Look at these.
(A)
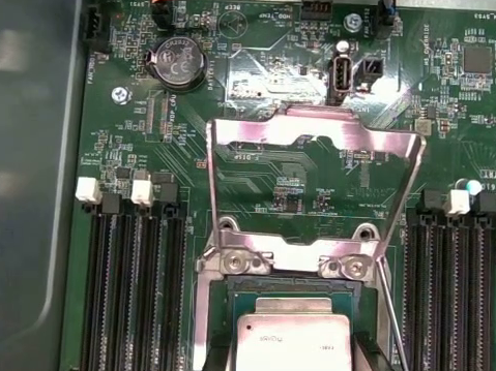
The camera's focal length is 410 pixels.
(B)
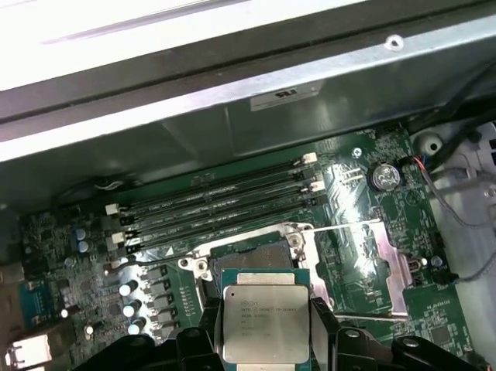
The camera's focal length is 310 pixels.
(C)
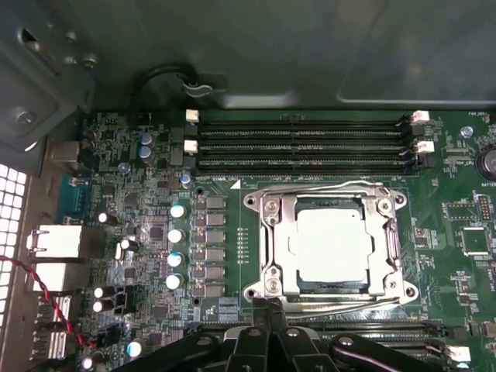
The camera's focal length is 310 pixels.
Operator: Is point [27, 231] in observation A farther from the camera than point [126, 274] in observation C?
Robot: No.
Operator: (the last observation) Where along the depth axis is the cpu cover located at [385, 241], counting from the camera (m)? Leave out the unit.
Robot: 0.181
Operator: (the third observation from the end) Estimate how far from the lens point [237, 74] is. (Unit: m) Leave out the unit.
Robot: 0.169
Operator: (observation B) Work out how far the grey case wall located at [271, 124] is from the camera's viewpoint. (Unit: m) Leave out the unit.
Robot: 0.166
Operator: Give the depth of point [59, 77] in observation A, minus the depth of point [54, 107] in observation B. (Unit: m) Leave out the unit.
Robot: 0.077
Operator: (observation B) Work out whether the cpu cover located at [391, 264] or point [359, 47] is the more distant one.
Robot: cpu cover located at [391, 264]
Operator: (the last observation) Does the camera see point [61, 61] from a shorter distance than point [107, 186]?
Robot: Yes.
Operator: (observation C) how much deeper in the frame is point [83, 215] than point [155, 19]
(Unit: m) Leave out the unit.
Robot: 0.051
